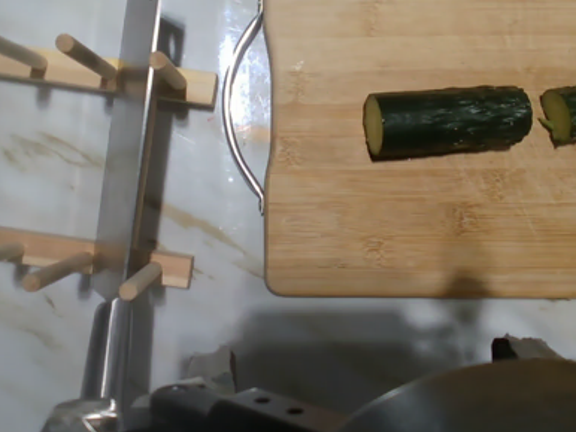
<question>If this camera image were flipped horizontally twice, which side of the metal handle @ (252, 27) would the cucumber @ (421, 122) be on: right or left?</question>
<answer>Right</answer>
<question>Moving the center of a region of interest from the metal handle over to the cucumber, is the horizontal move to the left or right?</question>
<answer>Right</answer>
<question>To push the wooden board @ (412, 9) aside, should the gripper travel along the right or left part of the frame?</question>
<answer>Right</answer>
